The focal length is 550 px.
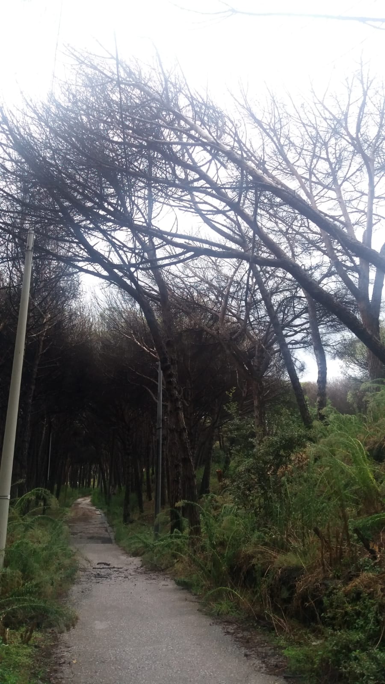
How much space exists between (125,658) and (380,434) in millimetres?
4767

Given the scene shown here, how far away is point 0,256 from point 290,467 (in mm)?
7631

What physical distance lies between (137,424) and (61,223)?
22183mm

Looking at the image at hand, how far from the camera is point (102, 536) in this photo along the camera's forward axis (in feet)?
76.2

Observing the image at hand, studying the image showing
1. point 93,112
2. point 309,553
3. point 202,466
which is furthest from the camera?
point 202,466

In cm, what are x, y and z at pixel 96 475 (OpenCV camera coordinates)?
(-1277, 1786, 7338)

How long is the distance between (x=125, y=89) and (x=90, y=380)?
62.8 feet

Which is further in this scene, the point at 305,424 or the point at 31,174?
the point at 305,424

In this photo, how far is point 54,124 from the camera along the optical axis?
899 centimetres

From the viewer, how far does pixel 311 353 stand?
19.6 meters

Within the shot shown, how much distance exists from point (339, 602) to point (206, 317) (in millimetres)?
13950

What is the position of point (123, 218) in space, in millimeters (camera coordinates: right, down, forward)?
(-1164, -2100, 9312)

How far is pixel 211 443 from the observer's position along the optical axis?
79.3 ft

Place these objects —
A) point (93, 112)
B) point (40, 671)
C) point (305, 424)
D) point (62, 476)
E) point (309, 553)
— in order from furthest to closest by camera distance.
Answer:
point (62, 476)
point (305, 424)
point (93, 112)
point (309, 553)
point (40, 671)

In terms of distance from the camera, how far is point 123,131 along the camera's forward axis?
8.41 metres

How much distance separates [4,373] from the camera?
2088 cm

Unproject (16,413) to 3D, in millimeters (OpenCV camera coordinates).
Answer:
(-2616, 1065, 8164)

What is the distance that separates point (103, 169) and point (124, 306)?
11377 mm

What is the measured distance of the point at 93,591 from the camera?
9398mm

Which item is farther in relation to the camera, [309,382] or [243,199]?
[309,382]

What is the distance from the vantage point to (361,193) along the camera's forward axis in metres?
12.8

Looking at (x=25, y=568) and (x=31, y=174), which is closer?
(x=25, y=568)

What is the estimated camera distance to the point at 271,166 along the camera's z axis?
11.3 metres
